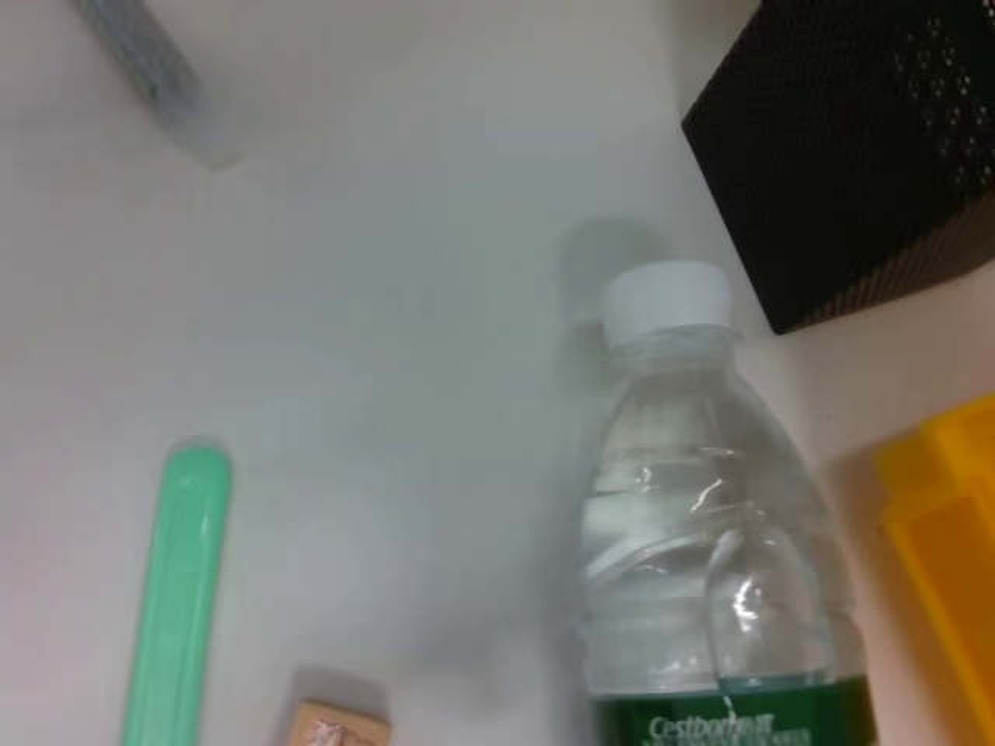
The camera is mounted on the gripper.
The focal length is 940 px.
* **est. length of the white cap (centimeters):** 3
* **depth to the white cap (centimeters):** 22
